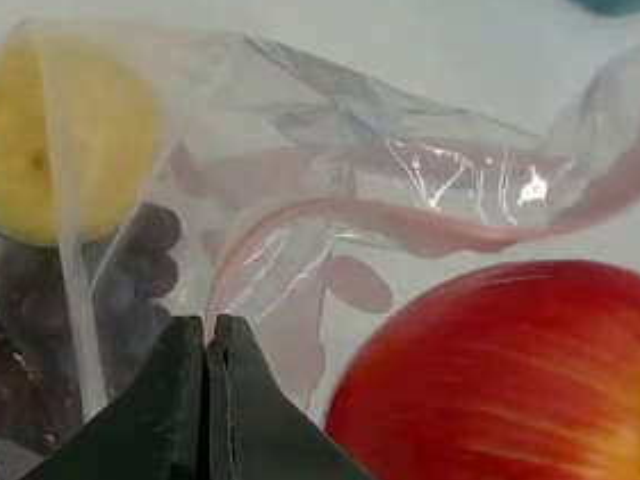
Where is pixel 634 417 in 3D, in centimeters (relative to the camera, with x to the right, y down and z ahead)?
(4.9, 2.8, 14.7)

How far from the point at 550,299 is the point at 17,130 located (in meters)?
0.196

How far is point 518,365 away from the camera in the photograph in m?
0.150

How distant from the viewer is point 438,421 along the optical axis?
5.85 inches

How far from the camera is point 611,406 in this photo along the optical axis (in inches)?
5.77

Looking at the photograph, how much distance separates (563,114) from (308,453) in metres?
0.534

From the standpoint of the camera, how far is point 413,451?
5.85 inches

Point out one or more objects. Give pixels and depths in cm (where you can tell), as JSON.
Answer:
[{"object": "pink zip strip", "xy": [463, 228]}, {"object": "lemon", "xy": [58, 135], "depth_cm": 29.1}, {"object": "zip-top bag", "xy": [372, 167]}]

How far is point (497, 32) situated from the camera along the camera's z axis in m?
0.588

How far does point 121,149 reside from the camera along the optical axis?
302mm

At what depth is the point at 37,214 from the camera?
11.52 inches

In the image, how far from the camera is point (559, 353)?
151 mm

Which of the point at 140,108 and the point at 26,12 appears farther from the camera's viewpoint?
the point at 26,12

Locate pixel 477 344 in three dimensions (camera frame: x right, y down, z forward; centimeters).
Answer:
(2.6, 1.7, 15.4)

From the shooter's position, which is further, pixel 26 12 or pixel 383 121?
pixel 383 121

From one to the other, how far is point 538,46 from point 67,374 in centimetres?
41.5

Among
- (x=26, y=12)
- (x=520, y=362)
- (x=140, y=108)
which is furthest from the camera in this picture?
(x=26, y=12)

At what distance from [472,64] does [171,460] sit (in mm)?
510
